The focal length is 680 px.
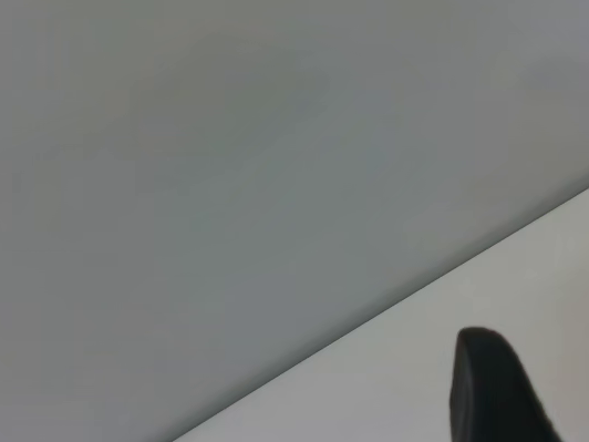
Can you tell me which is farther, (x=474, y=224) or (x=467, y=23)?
(x=474, y=224)

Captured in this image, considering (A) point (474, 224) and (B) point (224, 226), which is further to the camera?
(A) point (474, 224)

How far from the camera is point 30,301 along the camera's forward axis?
17.33 inches

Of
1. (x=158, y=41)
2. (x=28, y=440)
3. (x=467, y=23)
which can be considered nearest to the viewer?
(x=158, y=41)

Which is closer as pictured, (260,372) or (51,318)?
(51,318)

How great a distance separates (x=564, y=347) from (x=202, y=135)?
0.303 meters

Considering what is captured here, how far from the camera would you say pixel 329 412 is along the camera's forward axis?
0.519 m

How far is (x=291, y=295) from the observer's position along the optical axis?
1.741 ft

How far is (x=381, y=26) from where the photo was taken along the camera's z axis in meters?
0.410

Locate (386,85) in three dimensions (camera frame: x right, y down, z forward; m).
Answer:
(0.060, -0.088, 0.439)

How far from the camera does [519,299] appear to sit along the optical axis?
531mm

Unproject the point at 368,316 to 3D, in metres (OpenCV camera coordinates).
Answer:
(0.063, 0.082, 0.578)

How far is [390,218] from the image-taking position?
520mm

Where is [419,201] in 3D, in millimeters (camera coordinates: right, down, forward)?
(96, -15, 520)

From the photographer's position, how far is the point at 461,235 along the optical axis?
565 millimetres

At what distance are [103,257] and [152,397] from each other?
0.154m

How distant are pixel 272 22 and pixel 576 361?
0.319 metres

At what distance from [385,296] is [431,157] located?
137 mm

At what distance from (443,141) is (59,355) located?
31.1 centimetres

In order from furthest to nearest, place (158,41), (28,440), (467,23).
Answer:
(28,440)
(467,23)
(158,41)

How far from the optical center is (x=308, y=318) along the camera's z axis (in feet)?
1.820

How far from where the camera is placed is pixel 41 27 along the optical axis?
0.338 metres

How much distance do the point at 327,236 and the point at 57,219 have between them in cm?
19.2
